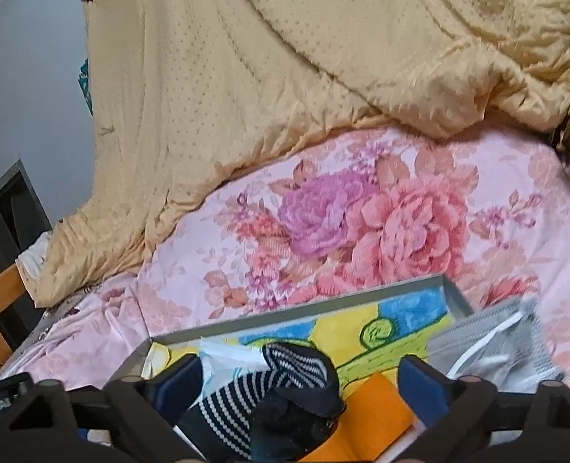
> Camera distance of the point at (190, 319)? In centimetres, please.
46.4 cm, roughly.
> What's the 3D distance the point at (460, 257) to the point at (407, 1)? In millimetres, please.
It's about 522 mm.
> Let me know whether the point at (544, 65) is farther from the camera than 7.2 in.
Yep
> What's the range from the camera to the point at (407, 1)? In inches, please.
Roughly 23.5 in from the viewpoint.
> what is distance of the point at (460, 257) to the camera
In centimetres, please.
Estimated at 38.1 cm.
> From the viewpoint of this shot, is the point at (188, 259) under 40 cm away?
Nope
